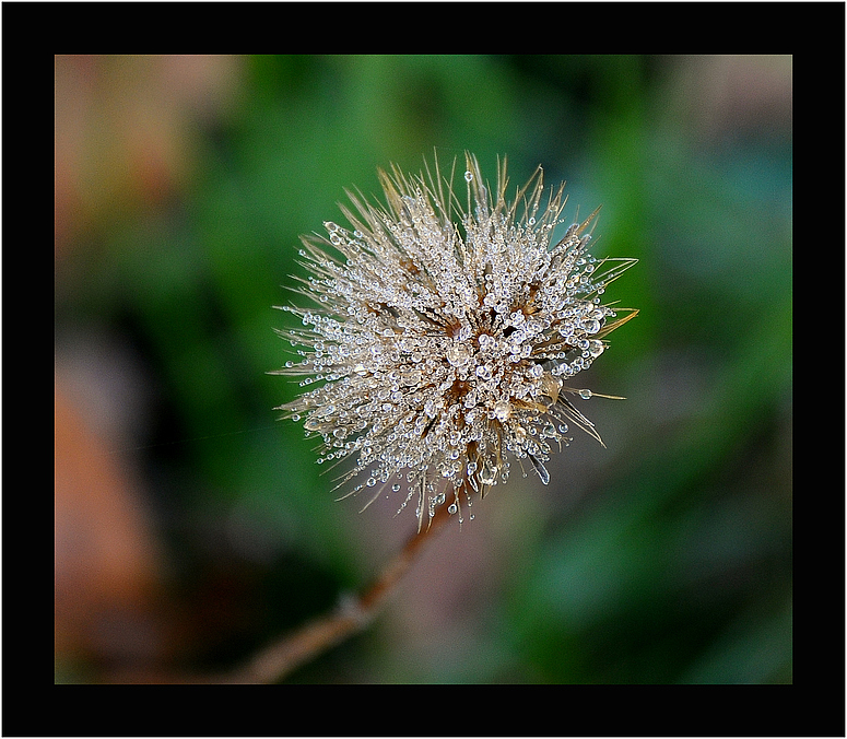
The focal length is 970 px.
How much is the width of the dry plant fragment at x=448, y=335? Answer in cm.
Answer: 2.2 cm
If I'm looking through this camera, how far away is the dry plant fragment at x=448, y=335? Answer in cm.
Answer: 5.7 cm
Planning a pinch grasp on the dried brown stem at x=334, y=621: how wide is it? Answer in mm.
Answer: 2 mm
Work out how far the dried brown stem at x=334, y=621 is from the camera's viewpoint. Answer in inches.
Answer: 2.8 in
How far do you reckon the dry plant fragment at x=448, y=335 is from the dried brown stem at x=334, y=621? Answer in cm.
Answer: 2.6 cm
